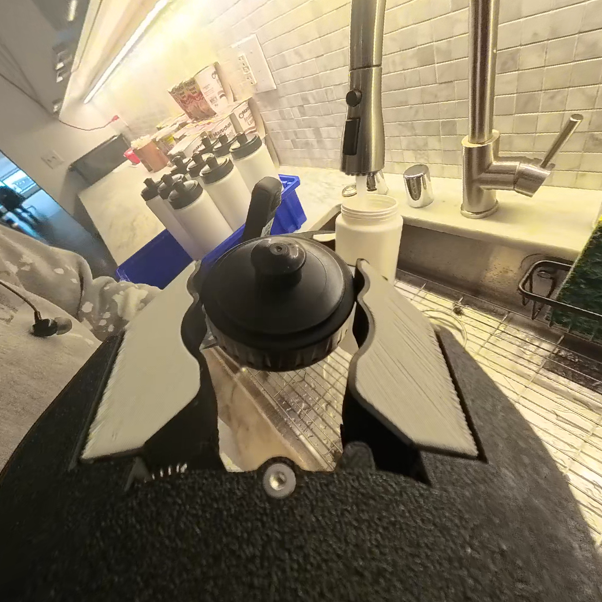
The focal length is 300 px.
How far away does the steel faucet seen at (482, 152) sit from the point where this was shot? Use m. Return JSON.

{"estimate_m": 0.415}

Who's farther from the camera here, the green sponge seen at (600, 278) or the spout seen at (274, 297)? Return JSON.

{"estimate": "green sponge"}

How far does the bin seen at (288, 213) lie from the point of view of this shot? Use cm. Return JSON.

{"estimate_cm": 63.7}

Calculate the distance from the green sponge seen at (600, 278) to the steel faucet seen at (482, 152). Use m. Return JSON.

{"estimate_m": 0.209}

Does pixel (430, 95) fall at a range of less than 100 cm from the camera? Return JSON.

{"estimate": true}

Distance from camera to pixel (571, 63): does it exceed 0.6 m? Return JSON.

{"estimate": false}

